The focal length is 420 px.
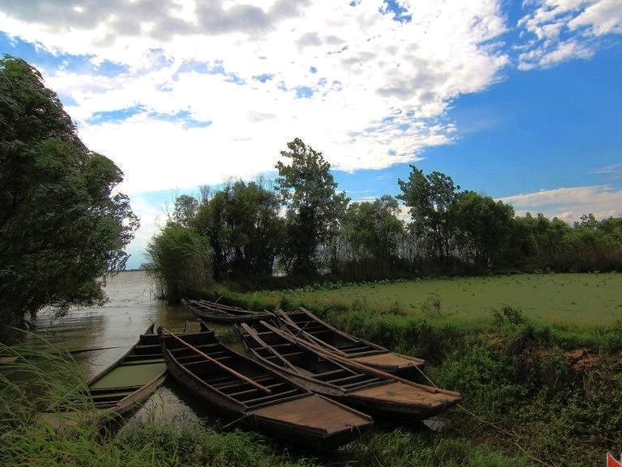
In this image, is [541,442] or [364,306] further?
[364,306]

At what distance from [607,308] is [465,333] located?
374cm

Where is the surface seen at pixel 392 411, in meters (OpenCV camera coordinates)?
(1.10, 2.37, 5.59)

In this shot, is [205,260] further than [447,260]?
No

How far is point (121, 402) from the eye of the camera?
6429 millimetres

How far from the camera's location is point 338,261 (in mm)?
26437

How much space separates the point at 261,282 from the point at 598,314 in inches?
742

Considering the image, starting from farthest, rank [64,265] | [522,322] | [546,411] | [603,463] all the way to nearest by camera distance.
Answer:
[64,265], [522,322], [546,411], [603,463]

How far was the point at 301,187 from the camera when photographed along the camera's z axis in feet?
90.0

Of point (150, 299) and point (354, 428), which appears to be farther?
point (150, 299)

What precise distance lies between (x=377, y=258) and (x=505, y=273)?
7439 millimetres

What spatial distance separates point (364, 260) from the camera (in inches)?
1022

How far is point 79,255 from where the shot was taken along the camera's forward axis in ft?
28.3

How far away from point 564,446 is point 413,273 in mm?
21055

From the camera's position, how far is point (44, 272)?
8.12 m

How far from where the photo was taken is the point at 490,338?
23.3ft

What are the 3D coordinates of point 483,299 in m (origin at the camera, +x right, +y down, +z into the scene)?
(5.14, 1.95, 12.17)

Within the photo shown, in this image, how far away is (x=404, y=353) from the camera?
8467 millimetres

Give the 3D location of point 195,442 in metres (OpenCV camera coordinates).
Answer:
(-1.28, 2.34, 4.92)

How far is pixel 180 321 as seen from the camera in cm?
1711

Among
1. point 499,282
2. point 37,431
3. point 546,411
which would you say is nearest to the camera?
point 37,431

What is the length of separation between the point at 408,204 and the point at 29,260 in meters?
22.7

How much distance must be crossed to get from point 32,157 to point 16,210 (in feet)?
2.98
